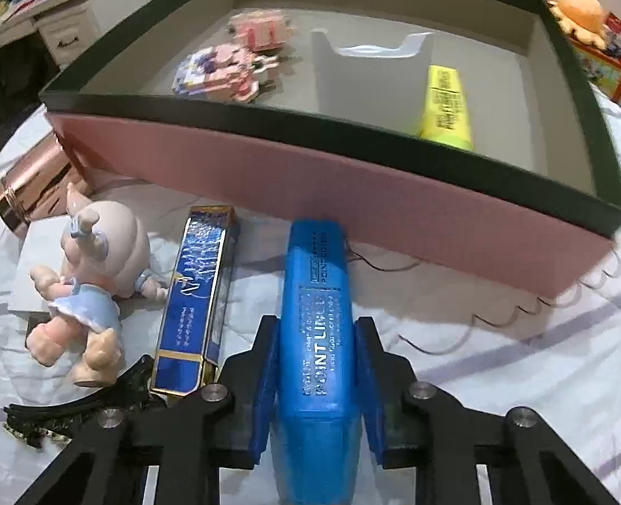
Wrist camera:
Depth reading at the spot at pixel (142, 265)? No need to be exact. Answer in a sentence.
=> The camera is separated from the spot at pixel (142, 265) by 0.13 meters.
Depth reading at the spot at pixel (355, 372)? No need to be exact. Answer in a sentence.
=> The camera is separated from the spot at pixel (355, 372) by 0.10 meters.
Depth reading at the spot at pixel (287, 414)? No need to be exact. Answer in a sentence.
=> The camera is separated from the spot at pixel (287, 414) by 0.09 meters.
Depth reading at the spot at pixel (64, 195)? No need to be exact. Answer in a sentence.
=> The camera is separated from the spot at pixel (64, 195) by 0.15 meters.
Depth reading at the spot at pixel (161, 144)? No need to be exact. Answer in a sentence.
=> The camera is separated from the spot at pixel (161, 144) by 0.14 meters.
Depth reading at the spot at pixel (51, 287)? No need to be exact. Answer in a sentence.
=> The camera is separated from the spot at pixel (51, 287) by 0.10 meters.
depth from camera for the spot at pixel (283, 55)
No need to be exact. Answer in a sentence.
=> In this image, the depth of the spot at pixel (283, 55) is roughly 0.22 meters.
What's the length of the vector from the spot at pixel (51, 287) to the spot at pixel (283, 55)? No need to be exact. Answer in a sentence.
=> The spot at pixel (51, 287) and the spot at pixel (283, 55) sit about 0.20 meters from each other.
